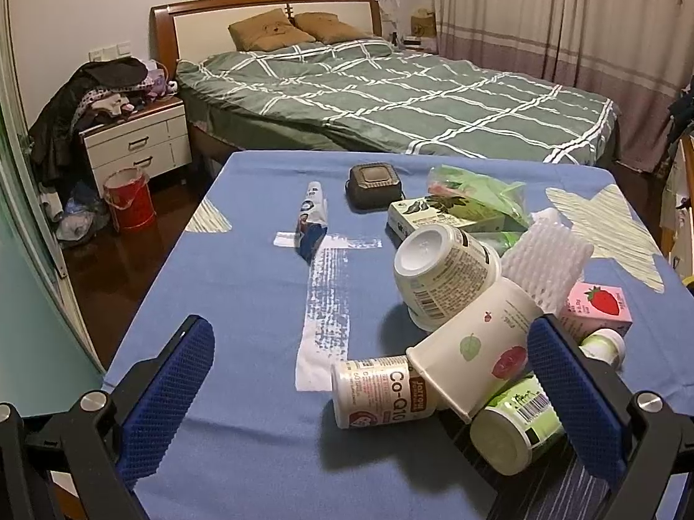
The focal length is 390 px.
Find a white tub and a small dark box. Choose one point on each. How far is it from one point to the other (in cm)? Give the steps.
White tub: pixel (440, 269), depth ≈ 28.2 cm
Small dark box: pixel (374, 182), depth ≈ 48.8 cm
Gap in the image plane ≈ 9.4 cm
Depth gap = 48.8 - 28.2 = 20.6 cm
Total distance = √(gap in the image plane² + depth gap²) = √(9.4² + 20.6²) = 22.6 cm
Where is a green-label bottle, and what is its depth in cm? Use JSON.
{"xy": [514, 418], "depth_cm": 18.8}
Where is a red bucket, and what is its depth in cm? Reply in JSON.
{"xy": [128, 200], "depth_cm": 158.9}
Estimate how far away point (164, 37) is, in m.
1.84
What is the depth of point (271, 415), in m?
0.24
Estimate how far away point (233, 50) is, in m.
2.19
